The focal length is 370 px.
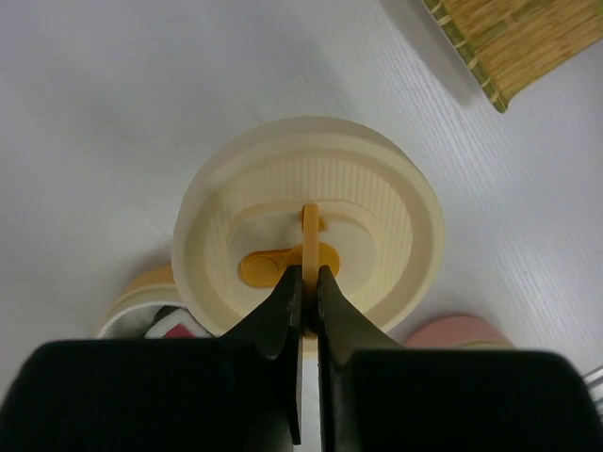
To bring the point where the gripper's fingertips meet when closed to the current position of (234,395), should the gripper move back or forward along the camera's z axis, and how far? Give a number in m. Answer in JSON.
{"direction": "back", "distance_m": 0.116}

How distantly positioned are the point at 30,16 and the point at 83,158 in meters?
0.09

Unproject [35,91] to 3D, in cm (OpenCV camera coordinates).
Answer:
(-18.3, -9.1, 24.6)

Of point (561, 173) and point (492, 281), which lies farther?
point (492, 281)

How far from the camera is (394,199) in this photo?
5.70 inches

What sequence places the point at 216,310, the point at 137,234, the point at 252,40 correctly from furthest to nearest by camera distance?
the point at 137,234
the point at 252,40
the point at 216,310

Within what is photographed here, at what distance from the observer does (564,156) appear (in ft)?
0.96

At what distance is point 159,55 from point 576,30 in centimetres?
27.4

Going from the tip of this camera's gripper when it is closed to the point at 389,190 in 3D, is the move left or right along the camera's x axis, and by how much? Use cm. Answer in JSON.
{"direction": "right", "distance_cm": 3.1}

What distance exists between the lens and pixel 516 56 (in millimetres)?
239

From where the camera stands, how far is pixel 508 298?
0.34 metres

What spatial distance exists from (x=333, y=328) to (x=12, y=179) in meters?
0.29

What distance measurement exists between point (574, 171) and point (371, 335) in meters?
0.31

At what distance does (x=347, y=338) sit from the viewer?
77 mm

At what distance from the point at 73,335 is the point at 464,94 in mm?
376

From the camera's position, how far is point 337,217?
0.474 ft

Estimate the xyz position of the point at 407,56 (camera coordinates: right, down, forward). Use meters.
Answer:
(0.071, -0.119, 0.257)

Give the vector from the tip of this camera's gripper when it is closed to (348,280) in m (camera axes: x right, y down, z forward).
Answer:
(0.017, 0.004, 0.010)

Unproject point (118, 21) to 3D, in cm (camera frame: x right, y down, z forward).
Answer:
(-12.2, -13.3, 23.5)

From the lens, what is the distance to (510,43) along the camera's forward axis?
23.7 centimetres

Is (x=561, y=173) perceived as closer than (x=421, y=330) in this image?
Yes

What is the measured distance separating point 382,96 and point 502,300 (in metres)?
0.22

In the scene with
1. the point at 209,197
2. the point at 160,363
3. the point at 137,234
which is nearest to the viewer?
the point at 160,363

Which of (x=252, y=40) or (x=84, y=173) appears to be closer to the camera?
(x=252, y=40)

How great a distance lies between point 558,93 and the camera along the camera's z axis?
27.4 cm

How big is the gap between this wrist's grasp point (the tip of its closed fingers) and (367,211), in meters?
0.04

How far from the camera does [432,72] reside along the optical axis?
26.2 centimetres
